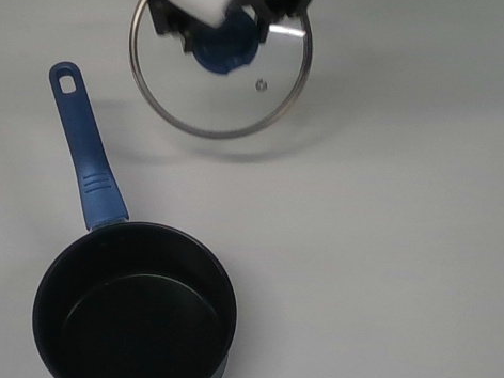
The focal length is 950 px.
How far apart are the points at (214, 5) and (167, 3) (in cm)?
13.1
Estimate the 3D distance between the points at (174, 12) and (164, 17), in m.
0.03
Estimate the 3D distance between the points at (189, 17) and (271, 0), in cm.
7.6
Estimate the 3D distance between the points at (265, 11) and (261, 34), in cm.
5.5
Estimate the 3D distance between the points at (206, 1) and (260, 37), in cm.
21.4
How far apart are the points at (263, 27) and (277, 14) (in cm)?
2.5
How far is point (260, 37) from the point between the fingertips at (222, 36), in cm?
3.4
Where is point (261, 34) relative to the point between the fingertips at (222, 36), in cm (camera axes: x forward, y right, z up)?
-1.3, 3.4, -0.1
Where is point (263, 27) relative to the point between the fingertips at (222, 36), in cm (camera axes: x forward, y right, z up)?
-2.5, 3.5, 0.2
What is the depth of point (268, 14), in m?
0.79
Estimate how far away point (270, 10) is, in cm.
77.5
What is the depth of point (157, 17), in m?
0.76
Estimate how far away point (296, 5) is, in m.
0.79
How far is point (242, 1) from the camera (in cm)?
71.2
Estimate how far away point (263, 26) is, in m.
0.81
